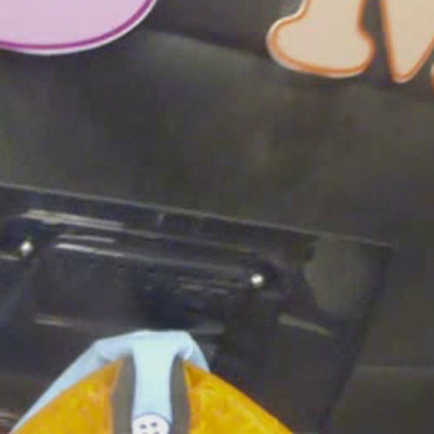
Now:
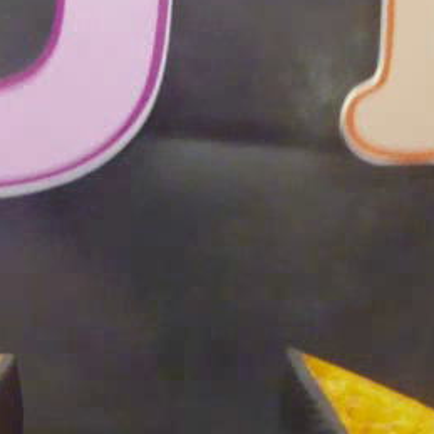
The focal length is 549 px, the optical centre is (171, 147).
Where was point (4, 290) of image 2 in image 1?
[32, 122]
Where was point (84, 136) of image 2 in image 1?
[103, 23]
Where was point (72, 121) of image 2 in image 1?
[97, 13]
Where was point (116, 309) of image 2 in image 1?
[105, 142]
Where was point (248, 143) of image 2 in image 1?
[209, 43]
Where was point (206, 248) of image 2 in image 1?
[171, 108]
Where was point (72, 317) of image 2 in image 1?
[75, 145]
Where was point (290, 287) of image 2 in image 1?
[222, 143]
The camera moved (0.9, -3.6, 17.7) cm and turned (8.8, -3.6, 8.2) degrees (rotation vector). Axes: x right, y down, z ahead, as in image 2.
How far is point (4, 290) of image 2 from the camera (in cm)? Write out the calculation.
Match in image 1: (32, 122)
Lens distortion: too large to triangulate
Depth by eye ≈ 31.8 cm
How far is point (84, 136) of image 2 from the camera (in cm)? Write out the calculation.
Match in image 1: (103, 23)
Lens distortion: too large to triangulate
Depth by eye ≈ 31.3 cm
